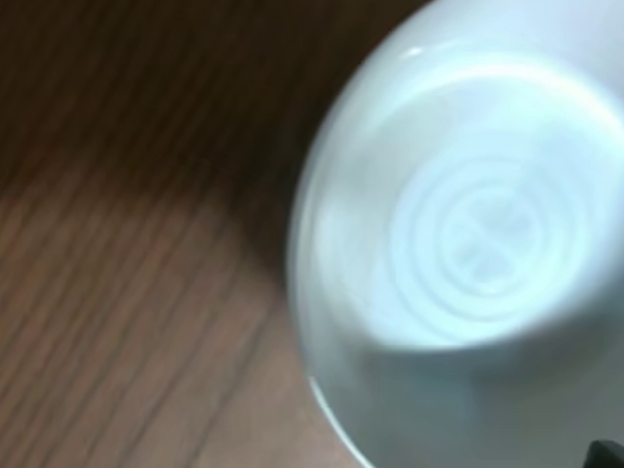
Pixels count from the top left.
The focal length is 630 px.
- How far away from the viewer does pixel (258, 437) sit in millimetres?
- 173 mm.
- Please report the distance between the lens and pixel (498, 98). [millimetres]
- 168 mm.
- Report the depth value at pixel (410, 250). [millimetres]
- 170 mm.
